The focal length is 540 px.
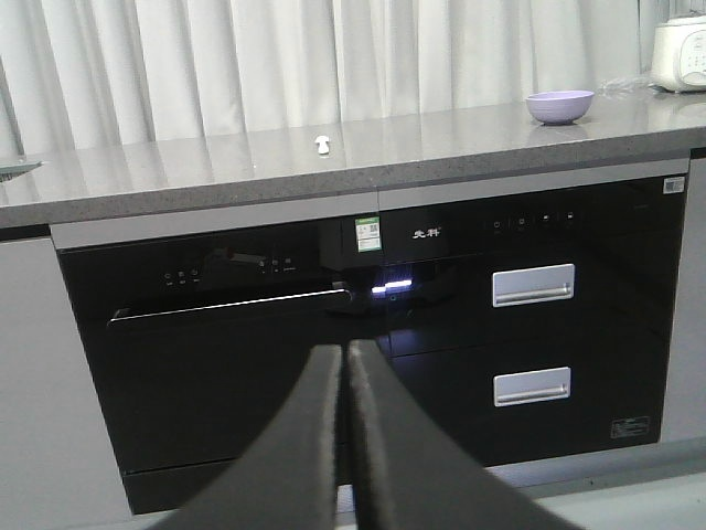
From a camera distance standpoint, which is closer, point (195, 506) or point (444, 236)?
point (195, 506)

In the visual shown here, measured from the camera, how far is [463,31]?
5.043ft

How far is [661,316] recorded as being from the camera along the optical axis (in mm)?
1135

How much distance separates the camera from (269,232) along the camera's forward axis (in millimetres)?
1009

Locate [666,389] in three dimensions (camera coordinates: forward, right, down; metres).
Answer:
(1.200, 0.709, 0.318)

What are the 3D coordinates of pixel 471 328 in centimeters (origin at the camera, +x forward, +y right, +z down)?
(111.1, 26.6, 17.3)

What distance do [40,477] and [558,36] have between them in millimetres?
1664

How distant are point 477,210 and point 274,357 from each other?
48.6 centimetres

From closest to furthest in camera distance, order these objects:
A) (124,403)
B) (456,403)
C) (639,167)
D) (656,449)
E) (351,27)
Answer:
(639,167), (124,403), (456,403), (656,449), (351,27)

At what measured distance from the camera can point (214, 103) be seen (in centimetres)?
152.8

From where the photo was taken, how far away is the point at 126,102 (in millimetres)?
1534

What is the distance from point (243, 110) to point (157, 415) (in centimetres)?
84.8

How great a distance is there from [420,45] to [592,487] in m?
1.19

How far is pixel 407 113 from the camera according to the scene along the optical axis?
62.16 inches

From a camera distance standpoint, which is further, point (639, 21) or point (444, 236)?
point (639, 21)

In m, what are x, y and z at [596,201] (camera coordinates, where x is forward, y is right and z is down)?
(1.040, 0.483, -0.078)

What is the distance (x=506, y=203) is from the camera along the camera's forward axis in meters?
1.03

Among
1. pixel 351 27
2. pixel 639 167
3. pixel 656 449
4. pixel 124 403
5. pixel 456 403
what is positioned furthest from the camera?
pixel 351 27

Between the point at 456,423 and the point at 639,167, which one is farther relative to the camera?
the point at 456,423

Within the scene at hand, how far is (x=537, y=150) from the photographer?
3.209ft

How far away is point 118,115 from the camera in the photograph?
5.067ft

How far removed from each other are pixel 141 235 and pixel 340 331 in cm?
41.5

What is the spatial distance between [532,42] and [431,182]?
0.81 metres
